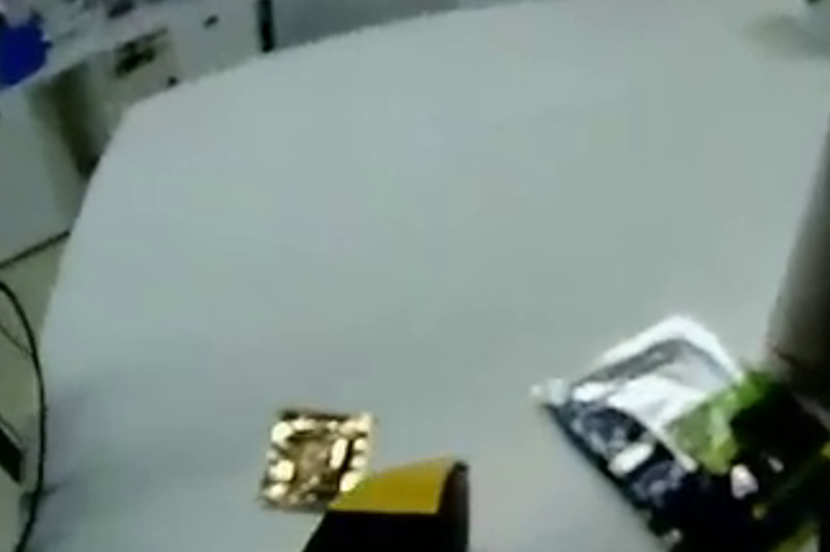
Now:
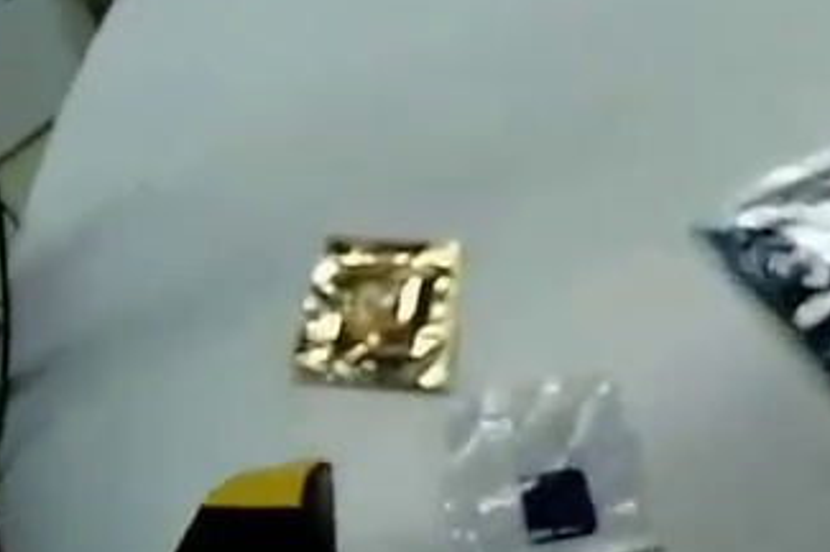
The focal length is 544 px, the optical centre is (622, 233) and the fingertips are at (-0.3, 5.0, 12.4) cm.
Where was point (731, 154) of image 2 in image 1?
[592, 326]
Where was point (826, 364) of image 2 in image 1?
[633, 503]
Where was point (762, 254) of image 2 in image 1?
[588, 420]
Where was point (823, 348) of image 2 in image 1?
[632, 491]
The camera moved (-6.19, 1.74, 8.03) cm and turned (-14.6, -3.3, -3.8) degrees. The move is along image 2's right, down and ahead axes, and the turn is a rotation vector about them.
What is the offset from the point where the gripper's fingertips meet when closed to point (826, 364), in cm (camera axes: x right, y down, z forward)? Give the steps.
Match in image 1: (633, 503)
Lens distortion: too large to triangulate
Estimated depth ≈ 18.6 cm
Right of the camera ≈ 7.5 cm
Down from the camera ≈ 4.8 cm
From the fingertips = (right, down, depth) − fingertips = (7.5, 4.8, 18.6) − (-0.3, 5.0, 12.4) = (7.8, -0.2, 6.2) cm
Between the fingers? no
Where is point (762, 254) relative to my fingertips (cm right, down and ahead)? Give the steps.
Match in image 1: (588, 420)
Lens distortion: small
With the camera's turn undone = (588, 420) rotated by (14.6, 3.3, 3.8) degrees = (613, 273)
Parallax in x = 613 − 762 = -149 px
Pixels from centre = 613 − 622 = -9 px
Depth = (focal length × move right − pixels from centre × move ahead) ÷ parallax = (544 × (-6.19) − (-9) × 8.03) ÷ (-149) = (-3367.36 − (-72.27)) ÷ (-149) = -3295.09 ÷ (-149) = 22.1 cm
Right of the camera = (x − centre x) × depth ÷ focal length = (762 − 622) × 22.1 ÷ 544 = 5.7 cm
Down from the camera = (y − centre y) × depth ÷ focal length = (254 − 233) × 22.1 ÷ 544 = 0.9 cm
From the fingertips = (right, down, depth) − fingertips = (5.7, 0.9, 22.1) − (-0.3, 5.0, 12.4) = (6.0, -4.1, 9.7) cm
Between the fingers? no
